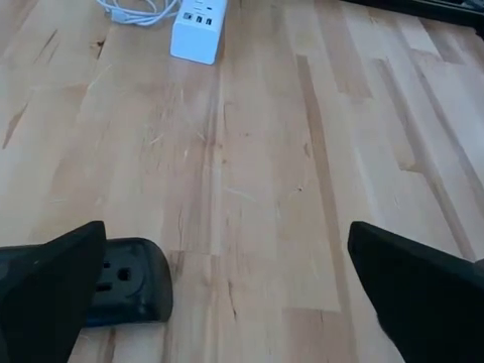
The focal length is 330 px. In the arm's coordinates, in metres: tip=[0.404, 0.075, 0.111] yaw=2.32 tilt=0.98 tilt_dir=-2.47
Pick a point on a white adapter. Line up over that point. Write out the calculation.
White adapter: pixel (197, 28)
Where the gripper would land: (192, 316)
Offset right in the picture ≈ -0.004 m
Offset up in the picture ≈ 0.262 m
Picture right, in the arm's axes = (cos(yaw), sin(yaw)) = (cos(2.32), sin(2.32)) = (-0.681, 0.732)
Picture up, in the arm's axes = (-sin(yaw), cos(yaw)) = (-0.732, -0.681)
Move = offset right × picture right + offset up × picture up = -0.004 × (-0.681, 0.732) + 0.262 × (-0.732, -0.681) = (-0.189, -0.181) m
Goal = tip + move = (0.404, 0.075) + (-0.189, -0.181) = (0.215, -0.106) m
Distance to move = √((-0.189)² + (-0.181)²) = 0.262 m
Lined up before the move (within 0.02 m)? 0.262 ≥ 0.02, so no
